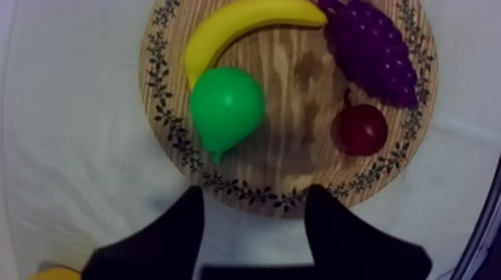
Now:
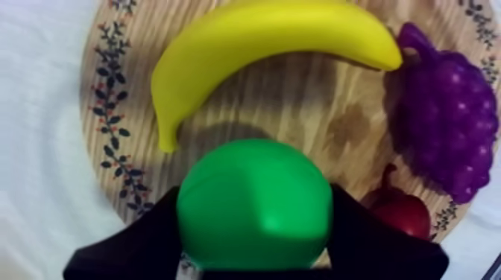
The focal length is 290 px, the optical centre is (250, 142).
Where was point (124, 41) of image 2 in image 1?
[164, 41]
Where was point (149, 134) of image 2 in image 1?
[184, 93]
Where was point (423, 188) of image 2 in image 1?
[382, 106]
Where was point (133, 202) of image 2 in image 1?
[177, 142]
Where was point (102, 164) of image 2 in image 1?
[155, 119]
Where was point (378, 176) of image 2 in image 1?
[341, 100]
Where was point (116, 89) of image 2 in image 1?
[162, 69]
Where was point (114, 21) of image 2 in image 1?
[156, 31]
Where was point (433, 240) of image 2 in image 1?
[408, 148]
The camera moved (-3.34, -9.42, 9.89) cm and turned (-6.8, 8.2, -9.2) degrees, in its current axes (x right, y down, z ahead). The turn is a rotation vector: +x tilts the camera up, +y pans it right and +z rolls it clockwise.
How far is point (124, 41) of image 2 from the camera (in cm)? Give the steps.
Match in image 1: (164, 41)
Lens distortion: too large to triangulate
Estimated depth ≈ 15.5 cm
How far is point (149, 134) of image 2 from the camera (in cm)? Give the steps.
Match in image 1: (184, 93)
Lens distortion: small
Corrected for the turn = (184, 93) rotated by (6.8, -8.2, 9.2) degrees = (148, 40)
Parallax in y = 40 - 134 = -94 px
Pixels from centre = 40 - 142 = -102 px
Depth = (focal length × move down - pixels from centre × move ahead) / parallax = (290 × (-9.42) - (-102) × 9.89) / (-94) = (-2731.8 - (-1008.78)) / (-94) = -1723.02 / (-94) = 18.3 cm
